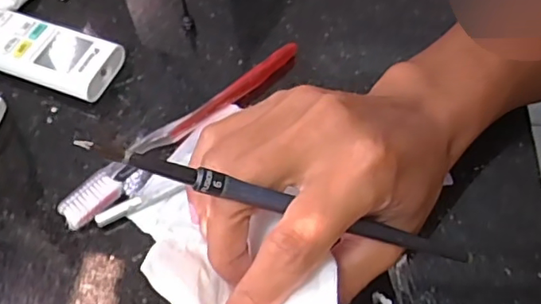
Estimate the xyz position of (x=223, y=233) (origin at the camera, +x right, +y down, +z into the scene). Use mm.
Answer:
(-18, 31, 210)

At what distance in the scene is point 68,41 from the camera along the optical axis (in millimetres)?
390

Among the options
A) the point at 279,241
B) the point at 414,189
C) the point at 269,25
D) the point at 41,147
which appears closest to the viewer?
the point at 279,241

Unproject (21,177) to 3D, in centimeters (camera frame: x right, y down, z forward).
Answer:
(-15.8, 1.6, 35.6)

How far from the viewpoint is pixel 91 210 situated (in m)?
0.332

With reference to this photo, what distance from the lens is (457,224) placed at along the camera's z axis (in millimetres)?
322

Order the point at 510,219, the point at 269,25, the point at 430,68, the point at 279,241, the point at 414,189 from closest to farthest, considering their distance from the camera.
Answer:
the point at 279,241
the point at 414,189
the point at 430,68
the point at 510,219
the point at 269,25

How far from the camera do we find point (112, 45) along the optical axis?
1.280 ft

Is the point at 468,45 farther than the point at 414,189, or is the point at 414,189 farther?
the point at 468,45

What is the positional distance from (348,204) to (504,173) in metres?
0.181

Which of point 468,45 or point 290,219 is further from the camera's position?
point 468,45

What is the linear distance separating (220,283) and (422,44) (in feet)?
0.829

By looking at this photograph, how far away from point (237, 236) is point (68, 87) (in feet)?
0.734

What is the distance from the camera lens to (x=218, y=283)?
226 millimetres

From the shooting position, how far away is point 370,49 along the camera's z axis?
15.74 inches

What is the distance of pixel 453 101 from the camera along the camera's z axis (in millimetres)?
278

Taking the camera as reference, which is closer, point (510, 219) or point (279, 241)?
point (279, 241)

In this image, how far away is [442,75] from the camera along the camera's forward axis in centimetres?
28.8

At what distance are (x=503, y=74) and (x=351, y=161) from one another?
0.144 m

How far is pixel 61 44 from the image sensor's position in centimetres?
39.0

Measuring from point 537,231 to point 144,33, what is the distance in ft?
0.981

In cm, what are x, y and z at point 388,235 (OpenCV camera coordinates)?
(4.8, 3.4, 22.8)

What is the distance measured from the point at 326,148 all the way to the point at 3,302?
0.710ft
